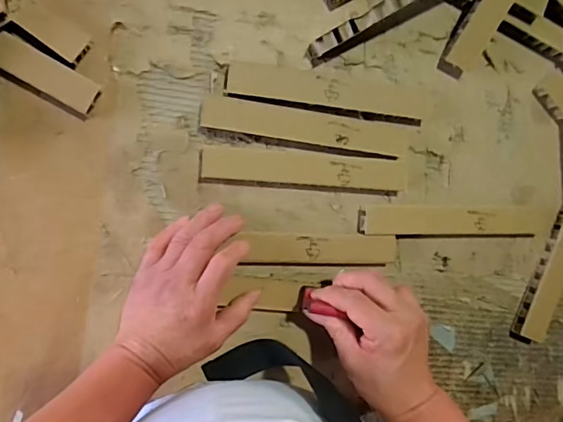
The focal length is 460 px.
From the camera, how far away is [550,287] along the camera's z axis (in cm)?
49.3

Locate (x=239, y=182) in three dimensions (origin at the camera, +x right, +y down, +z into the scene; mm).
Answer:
(-41, -28, 446)

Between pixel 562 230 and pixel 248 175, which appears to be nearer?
pixel 248 175

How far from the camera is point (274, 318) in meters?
0.455

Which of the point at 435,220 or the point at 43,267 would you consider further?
the point at 435,220

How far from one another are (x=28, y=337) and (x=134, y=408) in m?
0.128

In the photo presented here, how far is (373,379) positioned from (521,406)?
233mm

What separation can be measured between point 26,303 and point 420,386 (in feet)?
1.162

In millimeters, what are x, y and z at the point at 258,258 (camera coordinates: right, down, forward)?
(-22, 45, 438)

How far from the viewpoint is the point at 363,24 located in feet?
1.397

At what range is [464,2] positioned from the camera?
46.9 cm

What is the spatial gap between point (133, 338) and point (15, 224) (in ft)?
0.489

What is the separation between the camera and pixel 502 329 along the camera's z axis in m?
0.502

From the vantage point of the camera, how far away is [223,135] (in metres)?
0.445

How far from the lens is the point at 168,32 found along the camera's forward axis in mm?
431

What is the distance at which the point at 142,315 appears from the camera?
40.2cm

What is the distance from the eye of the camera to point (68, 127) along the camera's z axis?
416 mm

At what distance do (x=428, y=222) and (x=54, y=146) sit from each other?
361mm

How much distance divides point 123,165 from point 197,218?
84 millimetres

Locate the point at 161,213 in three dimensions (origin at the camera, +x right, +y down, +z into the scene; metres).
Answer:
(-0.113, 0.002, 0.438)

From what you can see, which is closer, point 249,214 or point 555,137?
point 249,214
